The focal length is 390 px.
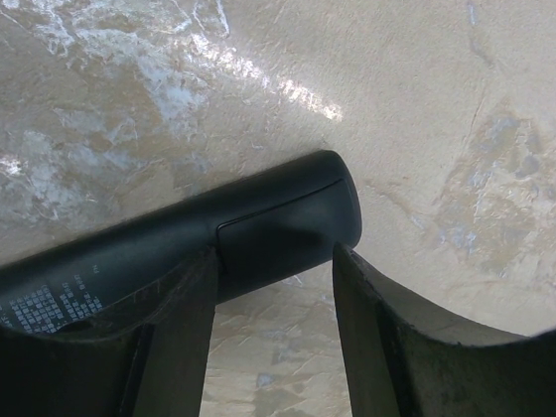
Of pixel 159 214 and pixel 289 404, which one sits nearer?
pixel 159 214

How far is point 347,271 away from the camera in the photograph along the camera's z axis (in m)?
0.119

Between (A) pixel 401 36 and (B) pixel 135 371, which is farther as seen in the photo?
(A) pixel 401 36

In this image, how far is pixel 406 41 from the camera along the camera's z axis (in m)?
0.169

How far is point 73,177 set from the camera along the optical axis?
0.147m

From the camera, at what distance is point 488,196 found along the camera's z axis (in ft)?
0.680

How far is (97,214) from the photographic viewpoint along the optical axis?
15.3 centimetres

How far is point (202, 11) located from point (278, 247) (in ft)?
0.308

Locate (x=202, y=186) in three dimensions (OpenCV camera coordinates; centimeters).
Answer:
(-3.1, -0.9, 16.2)

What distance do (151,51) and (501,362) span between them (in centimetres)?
14.3

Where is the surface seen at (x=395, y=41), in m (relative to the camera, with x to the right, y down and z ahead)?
(0.051, -0.072, 0.167)

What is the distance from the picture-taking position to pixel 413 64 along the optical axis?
17.3 cm

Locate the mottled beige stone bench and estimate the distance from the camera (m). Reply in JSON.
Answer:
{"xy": [399, 81], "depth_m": 0.173}

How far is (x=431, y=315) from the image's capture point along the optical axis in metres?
0.081

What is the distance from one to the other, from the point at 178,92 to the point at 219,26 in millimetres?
29

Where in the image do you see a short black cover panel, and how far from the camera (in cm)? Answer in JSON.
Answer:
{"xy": [279, 229], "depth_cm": 15.6}

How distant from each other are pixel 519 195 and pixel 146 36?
0.203 meters

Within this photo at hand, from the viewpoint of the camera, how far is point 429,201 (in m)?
0.197

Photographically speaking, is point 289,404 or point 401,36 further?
point 289,404
